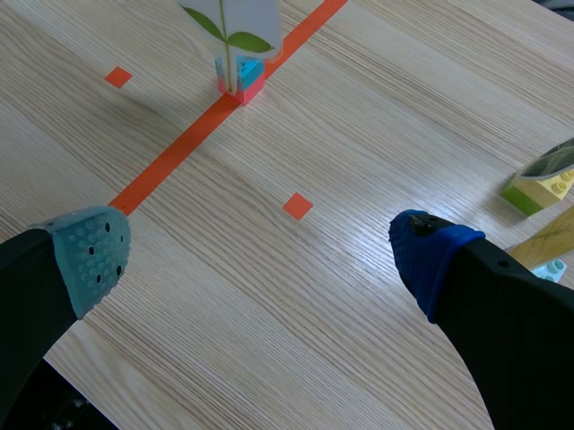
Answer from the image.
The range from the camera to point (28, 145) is 12.2 inches.
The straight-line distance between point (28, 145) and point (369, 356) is 13.6 inches.
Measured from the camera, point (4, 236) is 11.0 inches away.
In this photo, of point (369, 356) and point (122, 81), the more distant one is point (122, 81).
